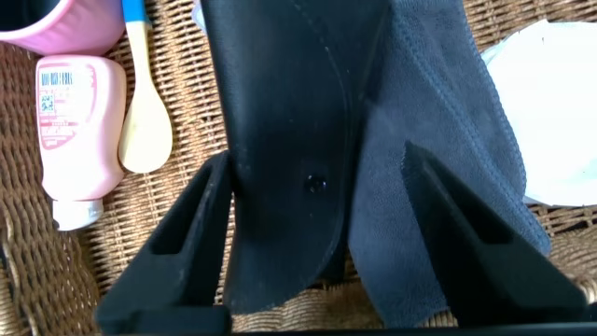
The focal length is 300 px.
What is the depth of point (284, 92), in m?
0.104
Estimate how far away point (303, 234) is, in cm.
12.0
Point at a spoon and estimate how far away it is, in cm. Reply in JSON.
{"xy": [145, 121], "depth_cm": 20.8}
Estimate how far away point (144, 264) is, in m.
0.074
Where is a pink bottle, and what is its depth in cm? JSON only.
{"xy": [80, 121], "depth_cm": 18.9}
